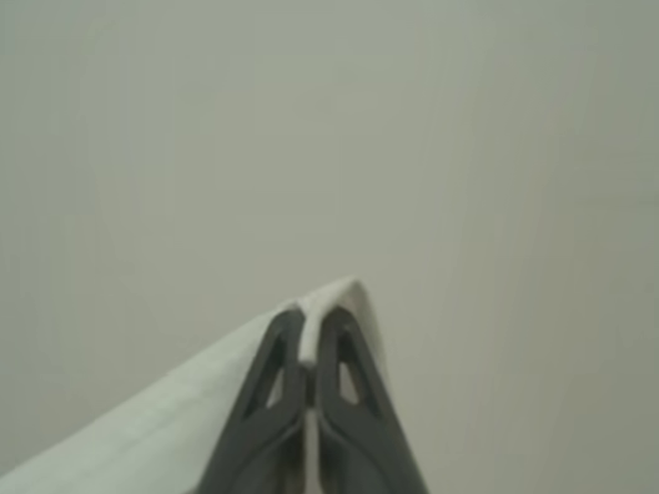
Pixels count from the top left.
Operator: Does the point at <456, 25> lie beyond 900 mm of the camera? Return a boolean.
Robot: False
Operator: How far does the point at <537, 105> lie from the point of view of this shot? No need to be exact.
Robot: I'd estimate 361 mm.
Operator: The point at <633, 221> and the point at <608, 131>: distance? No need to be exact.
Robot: Just about 54 mm.
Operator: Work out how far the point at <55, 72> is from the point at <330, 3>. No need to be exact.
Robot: Estimated: 171 mm.
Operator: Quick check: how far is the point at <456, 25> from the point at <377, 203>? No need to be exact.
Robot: It comes to 113 mm.
